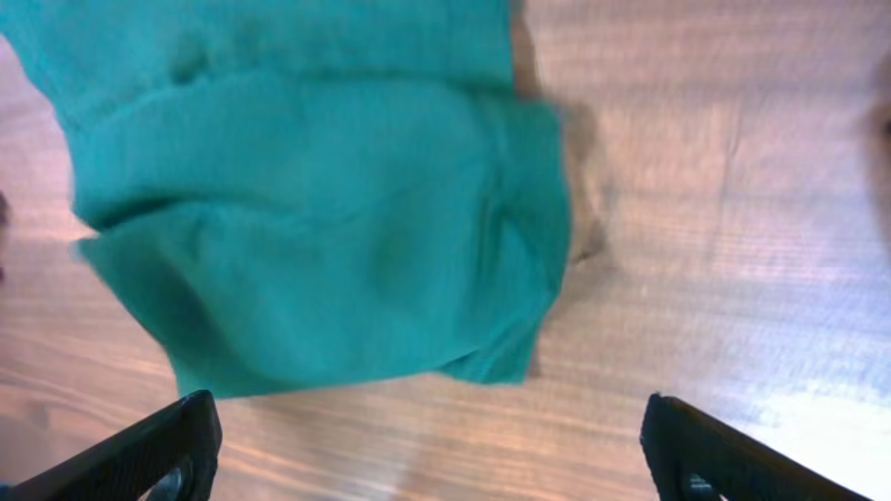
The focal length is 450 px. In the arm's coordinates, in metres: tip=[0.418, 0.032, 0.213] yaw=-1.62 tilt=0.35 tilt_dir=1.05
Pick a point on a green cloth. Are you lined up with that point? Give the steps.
Green cloth: pixel (323, 199)
Going straight down, the gripper lands at: (547, 217)
Offset right in the image ≈ -0.167 m
Offset up in the image ≈ 0.003 m
Image right, in the arm's axes = (cos(yaw), sin(yaw)) = (cos(-1.62), sin(-1.62)) = (-0.049, -0.999)
Image up, in the arm's axes = (-sin(yaw), cos(yaw)) = (0.999, -0.049)
Move = offset right · image right + offset up · image up = -0.167 · (-0.049, -0.999) + 0.003 · (0.999, -0.049) = (0.011, 0.167) m
Goal = tip + move = (0.418, 0.032) + (0.011, 0.167) = (0.429, 0.199) m
Length of the move = √(0.011² + 0.167²) = 0.167 m
Lined up (within 0.02 m)? 0.167 ≥ 0.02, so no
